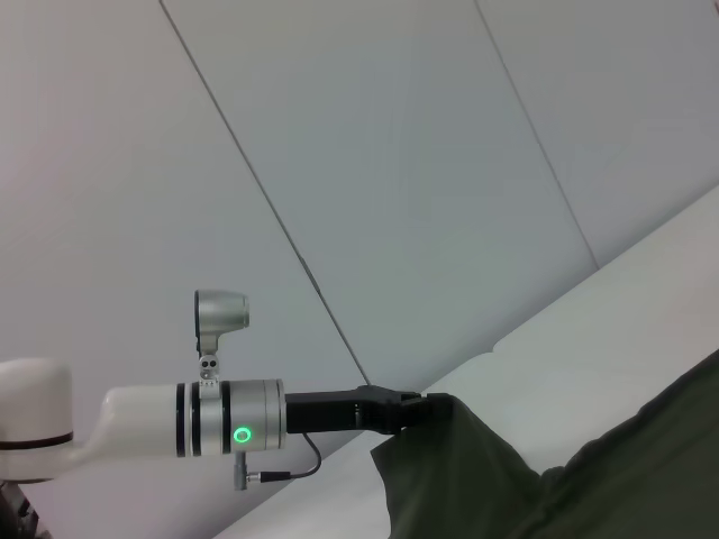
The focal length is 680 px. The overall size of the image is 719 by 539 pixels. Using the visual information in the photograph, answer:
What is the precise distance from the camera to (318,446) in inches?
34.57

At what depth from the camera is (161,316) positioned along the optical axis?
0.80 m

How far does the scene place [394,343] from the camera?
90.3cm

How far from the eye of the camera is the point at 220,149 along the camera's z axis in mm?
808

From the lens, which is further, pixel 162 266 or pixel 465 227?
pixel 465 227

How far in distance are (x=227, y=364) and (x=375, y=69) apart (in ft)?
1.36

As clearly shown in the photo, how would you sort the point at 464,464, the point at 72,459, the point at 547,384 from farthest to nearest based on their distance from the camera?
the point at 547,384 > the point at 464,464 > the point at 72,459

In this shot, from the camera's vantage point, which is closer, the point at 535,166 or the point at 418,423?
the point at 418,423

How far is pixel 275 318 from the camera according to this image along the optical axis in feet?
2.77

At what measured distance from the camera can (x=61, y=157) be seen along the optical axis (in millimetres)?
752

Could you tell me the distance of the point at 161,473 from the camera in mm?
830

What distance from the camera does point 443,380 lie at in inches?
34.91

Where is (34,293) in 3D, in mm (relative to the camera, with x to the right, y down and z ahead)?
(-363, 22, 754)

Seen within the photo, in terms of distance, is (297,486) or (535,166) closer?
(297,486)

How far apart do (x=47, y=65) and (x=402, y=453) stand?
55.6cm

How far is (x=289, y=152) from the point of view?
83.7 centimetres

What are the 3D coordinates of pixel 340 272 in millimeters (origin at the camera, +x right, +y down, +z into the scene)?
(-31, -2, 871)

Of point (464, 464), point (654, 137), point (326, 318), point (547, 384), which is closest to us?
point (464, 464)

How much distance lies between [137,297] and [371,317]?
0.29m

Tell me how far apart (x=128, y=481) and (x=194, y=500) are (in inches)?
3.27

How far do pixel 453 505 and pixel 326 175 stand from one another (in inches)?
18.14

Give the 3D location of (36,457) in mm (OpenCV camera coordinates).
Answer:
(-217, 122, 453)

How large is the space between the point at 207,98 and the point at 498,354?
0.47 meters
